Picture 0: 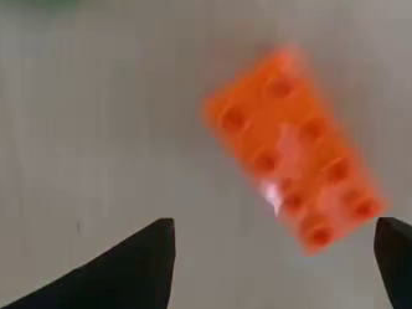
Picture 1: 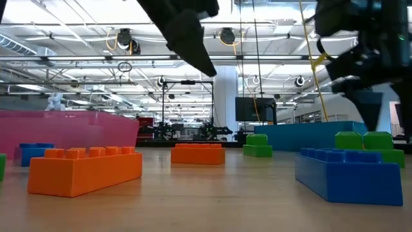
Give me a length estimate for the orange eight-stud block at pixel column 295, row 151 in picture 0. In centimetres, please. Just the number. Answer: 6.0
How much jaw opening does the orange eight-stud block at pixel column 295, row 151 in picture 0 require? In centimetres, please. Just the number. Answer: 3.0
